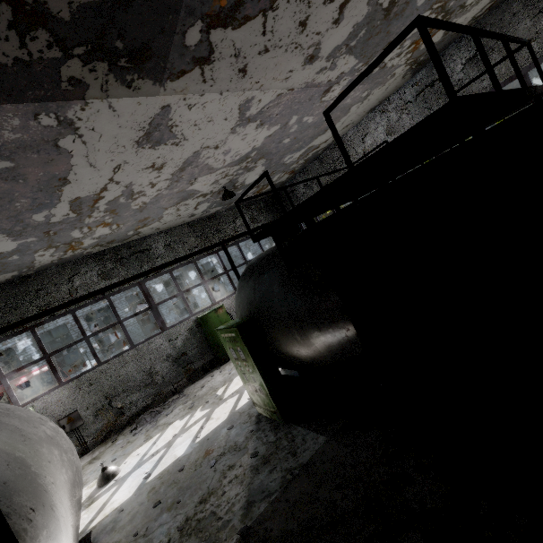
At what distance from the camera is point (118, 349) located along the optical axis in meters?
32.1

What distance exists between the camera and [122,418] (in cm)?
1125

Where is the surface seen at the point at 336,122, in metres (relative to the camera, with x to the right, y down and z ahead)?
(2.40, -5.50, 10.57)

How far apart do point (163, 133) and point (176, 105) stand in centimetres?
89

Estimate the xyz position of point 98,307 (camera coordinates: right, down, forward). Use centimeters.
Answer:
(-1925, 402, 3179)

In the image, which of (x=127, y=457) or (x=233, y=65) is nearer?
(x=233, y=65)

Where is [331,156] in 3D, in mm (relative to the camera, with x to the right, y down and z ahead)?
(2784, -5377, 13390)

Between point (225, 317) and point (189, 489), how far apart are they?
833 centimetres

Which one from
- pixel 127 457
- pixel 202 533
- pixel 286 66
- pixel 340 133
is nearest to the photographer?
pixel 202 533

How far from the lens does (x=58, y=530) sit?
304cm

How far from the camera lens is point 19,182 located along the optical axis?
18.0ft

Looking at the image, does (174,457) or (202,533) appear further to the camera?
(174,457)

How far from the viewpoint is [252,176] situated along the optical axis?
12145 mm

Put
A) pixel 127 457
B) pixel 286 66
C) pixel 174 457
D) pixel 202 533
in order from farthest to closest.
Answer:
pixel 127 457, pixel 174 457, pixel 286 66, pixel 202 533

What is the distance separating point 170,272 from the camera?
529 inches

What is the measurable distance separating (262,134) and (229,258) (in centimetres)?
386

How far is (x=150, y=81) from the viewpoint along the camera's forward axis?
4.65 m

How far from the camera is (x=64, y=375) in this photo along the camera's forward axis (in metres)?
16.5

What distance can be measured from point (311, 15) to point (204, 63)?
79.4 inches

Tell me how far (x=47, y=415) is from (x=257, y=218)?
12.6 metres

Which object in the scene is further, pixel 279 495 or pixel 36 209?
pixel 36 209

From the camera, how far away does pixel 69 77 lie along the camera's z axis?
392 centimetres

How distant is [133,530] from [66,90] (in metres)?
7.60
